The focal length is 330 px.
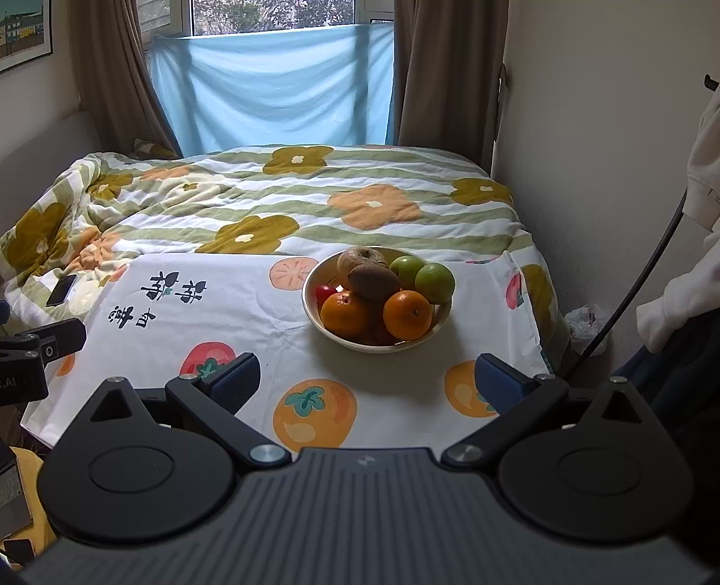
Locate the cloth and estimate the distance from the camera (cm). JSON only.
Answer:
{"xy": [252, 306], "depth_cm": 47.3}

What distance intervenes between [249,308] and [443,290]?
0.274 metres

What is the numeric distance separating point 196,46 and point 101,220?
1030mm

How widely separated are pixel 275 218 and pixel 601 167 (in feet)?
3.263

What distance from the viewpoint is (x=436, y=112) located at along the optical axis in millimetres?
1442

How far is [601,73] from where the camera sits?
2.144 ft

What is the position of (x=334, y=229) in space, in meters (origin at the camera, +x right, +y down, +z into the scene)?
(-0.083, -0.138, 0.942)

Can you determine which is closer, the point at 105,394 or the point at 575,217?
the point at 105,394

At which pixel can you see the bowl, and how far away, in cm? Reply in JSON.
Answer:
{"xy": [326, 271], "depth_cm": 49.7}

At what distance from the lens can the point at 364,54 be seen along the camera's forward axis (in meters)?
1.400

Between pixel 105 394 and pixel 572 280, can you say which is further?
pixel 572 280

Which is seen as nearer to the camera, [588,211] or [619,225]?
[619,225]

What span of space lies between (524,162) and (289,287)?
1.166m

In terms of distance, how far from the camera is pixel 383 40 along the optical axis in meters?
1.348

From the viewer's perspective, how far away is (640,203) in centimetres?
62.0

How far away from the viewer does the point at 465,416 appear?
0.349 meters

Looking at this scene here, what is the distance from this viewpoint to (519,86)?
1.134 m

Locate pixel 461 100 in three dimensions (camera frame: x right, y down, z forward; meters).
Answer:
(0.468, -0.854, 1.403)

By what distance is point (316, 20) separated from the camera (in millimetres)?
1284
